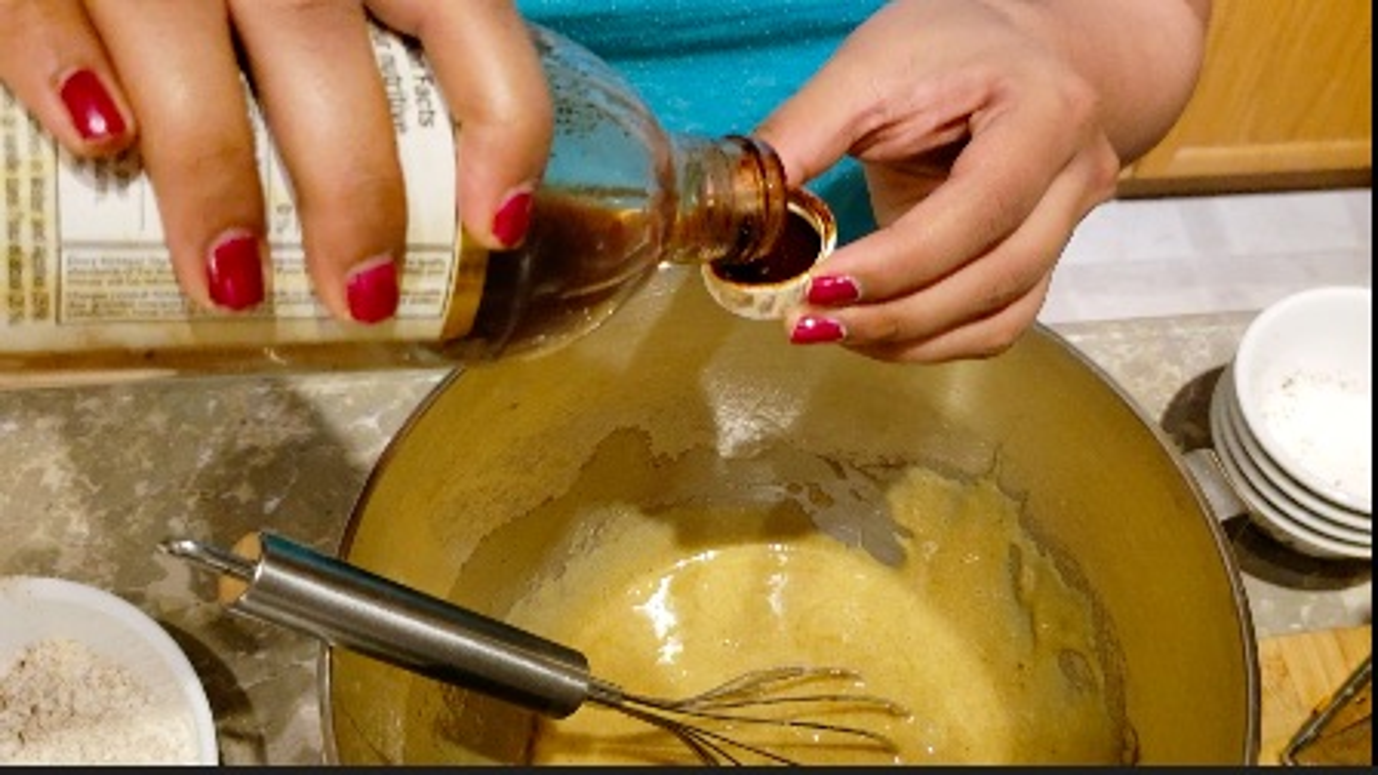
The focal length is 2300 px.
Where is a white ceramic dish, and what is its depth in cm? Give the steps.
Position in the image: (1281, 496)
Edge pixels: (1222, 441), (1370, 545)
Size in pixels = sqrt((1370 - 1222)^2 + (545 - 441)^2) = 181 px
True size: about 6.0 cm
Depth = focal length * true size / size in pixels = 2300 * 6.0 / 181 = 76.2 cm
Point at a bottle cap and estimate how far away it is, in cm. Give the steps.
Position in the image: (776, 266)
Edge pixels: (727, 309), (832, 213)
Size in pixels = sqrt((832 - 727)^2 + (309 - 213)^2) = 142 px
True size: about 3.6 cm
Depth = focal length * true size / size in pixels = 2300 * 3.6 / 142 = 58.3 cm
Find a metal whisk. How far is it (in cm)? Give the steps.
Position in the image: (518, 650)
Edge pixels: (161, 545), (893, 748)
Size in pixels = sqrt((893 - 161)^2 + (748 - 545)^2) = 760 px
True size: about 19.6 cm
Depth = focal length * true size / size in pixels = 2300 * 19.6 / 760 = 59.3 cm
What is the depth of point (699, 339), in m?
0.73
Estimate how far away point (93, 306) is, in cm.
49.5
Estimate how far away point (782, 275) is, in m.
0.59
